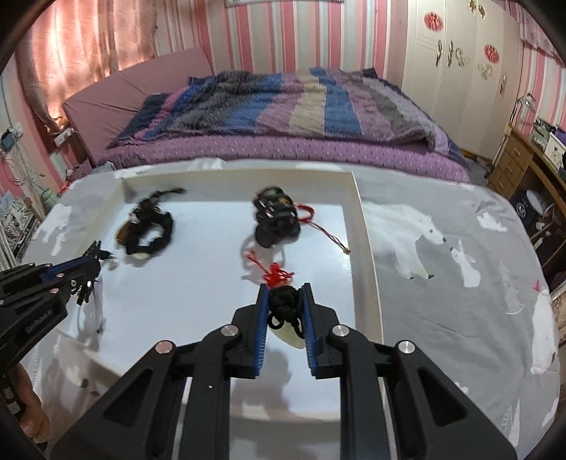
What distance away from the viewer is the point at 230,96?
4.180 ft

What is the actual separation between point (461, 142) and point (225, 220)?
9.025 feet

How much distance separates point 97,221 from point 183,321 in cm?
19.3

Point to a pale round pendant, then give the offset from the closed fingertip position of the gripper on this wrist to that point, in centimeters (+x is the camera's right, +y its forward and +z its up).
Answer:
(287,334), offset (0.1, -1.1, -2.4)

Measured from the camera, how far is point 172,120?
109.0 centimetres

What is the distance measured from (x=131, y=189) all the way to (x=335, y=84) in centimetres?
170.2

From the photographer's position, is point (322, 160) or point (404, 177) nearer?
point (404, 177)

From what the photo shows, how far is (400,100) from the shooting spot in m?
1.202

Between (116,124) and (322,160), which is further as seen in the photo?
(116,124)

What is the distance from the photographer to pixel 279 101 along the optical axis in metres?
1.125

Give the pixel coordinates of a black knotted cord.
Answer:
(285, 304)

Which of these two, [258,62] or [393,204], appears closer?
[393,204]

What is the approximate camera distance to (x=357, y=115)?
931mm

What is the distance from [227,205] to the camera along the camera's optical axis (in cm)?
25.4

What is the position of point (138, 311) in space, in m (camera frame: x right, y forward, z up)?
(-0.143, 0.170, -0.078)

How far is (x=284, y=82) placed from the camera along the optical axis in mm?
1311

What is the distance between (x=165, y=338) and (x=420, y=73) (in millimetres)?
2426

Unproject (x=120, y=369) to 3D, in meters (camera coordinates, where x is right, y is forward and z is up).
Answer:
(-0.151, 0.128, -0.127)

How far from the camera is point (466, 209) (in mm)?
239
